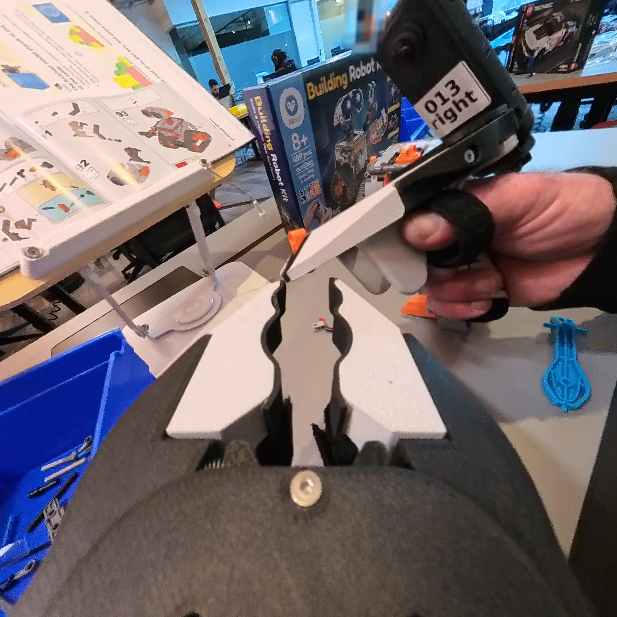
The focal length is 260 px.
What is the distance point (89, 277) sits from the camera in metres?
0.264

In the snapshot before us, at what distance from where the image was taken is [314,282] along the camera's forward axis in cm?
38.2

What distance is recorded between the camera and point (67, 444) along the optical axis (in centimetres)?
27.4

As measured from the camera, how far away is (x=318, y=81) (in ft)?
1.206

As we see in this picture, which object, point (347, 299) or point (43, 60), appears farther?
point (43, 60)

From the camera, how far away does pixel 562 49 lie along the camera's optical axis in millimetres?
1171

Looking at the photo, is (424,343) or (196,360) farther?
(424,343)

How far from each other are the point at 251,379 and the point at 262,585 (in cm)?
4.4

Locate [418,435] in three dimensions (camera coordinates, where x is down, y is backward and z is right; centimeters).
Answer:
(3.0, -6.2, 2.6)

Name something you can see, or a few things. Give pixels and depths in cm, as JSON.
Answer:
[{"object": "blue bin", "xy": [60, 400], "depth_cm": 24.7}, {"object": "boxed kit", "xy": [320, 140], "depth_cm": 40.8}]

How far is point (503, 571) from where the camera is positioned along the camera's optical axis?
0.130ft

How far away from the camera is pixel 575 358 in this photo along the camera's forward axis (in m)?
0.206

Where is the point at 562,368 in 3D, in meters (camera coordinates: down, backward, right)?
(0.048, -0.207, 0.204)

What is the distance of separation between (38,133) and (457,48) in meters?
0.364

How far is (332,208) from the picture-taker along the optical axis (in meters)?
0.489

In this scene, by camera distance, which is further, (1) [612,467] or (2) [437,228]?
(1) [612,467]

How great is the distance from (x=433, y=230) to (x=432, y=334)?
0.170 m

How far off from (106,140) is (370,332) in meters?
0.354
